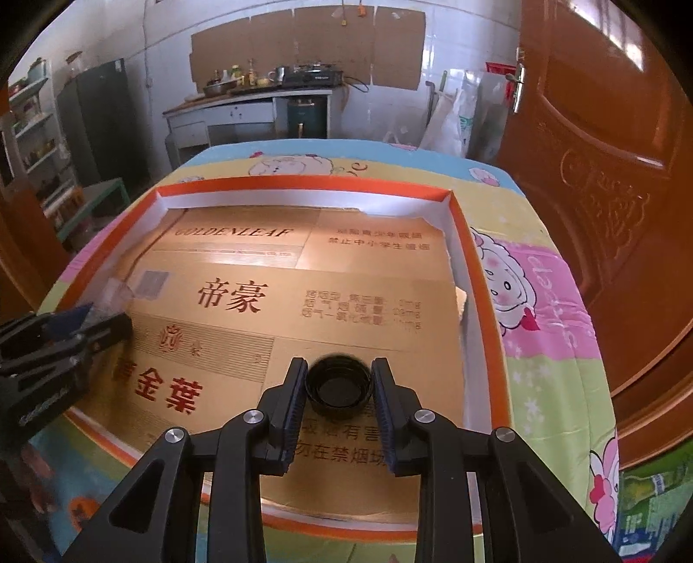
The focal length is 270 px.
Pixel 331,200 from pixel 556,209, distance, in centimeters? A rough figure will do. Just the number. 58
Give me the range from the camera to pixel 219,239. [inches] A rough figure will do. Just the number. 8
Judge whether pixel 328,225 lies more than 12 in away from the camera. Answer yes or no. no
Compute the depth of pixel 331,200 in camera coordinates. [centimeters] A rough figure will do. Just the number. 22
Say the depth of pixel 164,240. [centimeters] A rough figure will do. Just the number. 20
